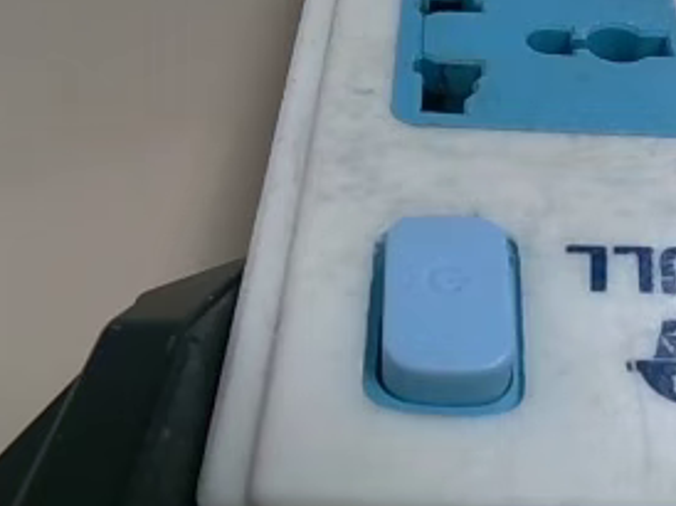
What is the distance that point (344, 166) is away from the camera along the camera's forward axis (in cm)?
9.5

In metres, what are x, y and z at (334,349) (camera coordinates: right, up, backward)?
(0.000, -0.008, -0.080)

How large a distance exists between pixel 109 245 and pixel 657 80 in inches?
3.03

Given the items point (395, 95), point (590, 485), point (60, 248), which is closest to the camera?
point (590, 485)

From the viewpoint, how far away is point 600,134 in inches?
3.77

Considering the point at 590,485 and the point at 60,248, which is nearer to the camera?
the point at 590,485

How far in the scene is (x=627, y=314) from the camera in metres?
0.08

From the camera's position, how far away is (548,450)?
2.87 inches

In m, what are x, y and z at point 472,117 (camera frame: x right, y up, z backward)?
(0.014, 0.014, -0.099)

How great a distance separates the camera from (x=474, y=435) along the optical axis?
7.4cm

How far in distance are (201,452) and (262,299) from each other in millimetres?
14

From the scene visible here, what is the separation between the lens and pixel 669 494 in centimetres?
7.0

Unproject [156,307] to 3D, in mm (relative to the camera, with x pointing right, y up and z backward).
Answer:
(-15, -5, -84)

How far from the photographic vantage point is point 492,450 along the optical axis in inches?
2.88

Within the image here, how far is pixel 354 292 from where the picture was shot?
84 mm

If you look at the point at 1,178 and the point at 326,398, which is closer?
the point at 326,398

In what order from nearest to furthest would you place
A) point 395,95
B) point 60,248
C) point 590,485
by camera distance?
point 590,485
point 395,95
point 60,248

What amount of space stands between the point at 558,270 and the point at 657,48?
39mm

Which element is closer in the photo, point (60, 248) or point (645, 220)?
point (645, 220)

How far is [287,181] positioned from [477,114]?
0.02m

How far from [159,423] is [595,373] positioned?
1.33 inches

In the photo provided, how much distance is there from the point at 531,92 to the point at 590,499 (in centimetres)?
4.7

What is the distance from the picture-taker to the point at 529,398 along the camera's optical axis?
7.6 cm
